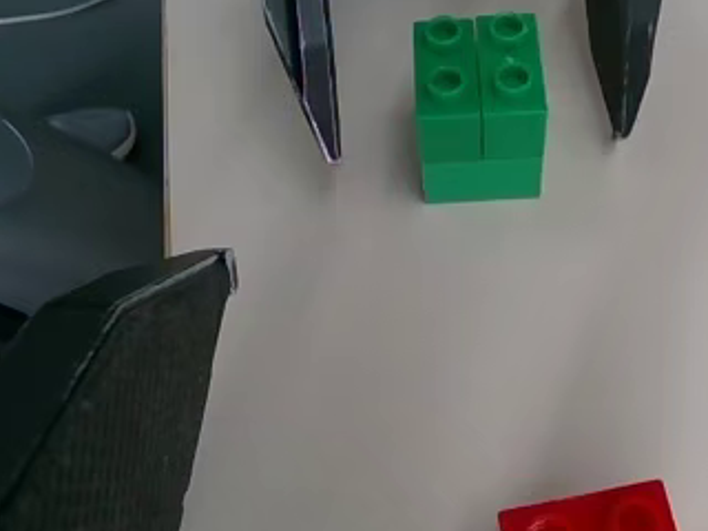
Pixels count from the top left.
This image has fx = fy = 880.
Input: What depth would a depth sensor at the camera report for the surface at [308, 465]? Answer in a sentence.
Output: That's 20.0 cm.
Input: Compare the depth of the surface at [501, 448] and the surface at [582, 94]. Which is farther? Answer in a sentence.
Output: I'd go with the surface at [582, 94].
Input: Depth to the surface at [571, 487], please. Tell me briefly.
Output: Around 18.7 cm.
Input: Let me know the depth of the surface at [279, 242]. Answer in a sentence.
Output: I'd say 23.0 cm.
Input: does the camera sit more than 52 cm from the surface at [425, 286]
True or false?
Output: False
